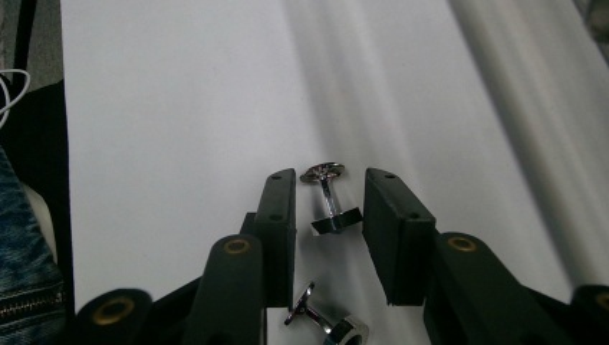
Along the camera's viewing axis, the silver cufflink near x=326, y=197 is 11.8 centimeters out.
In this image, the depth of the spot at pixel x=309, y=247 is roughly 11.6 centimeters.
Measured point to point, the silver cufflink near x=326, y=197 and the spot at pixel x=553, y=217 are 8.5 centimeters apart.
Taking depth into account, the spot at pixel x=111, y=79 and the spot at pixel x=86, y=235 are 6.6 centimeters apart.
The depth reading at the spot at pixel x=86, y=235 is 12.0 centimeters.
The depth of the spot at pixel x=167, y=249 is 11.8 centimeters.
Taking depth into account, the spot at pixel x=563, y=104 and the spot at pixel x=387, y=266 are 11.0 centimeters apart.
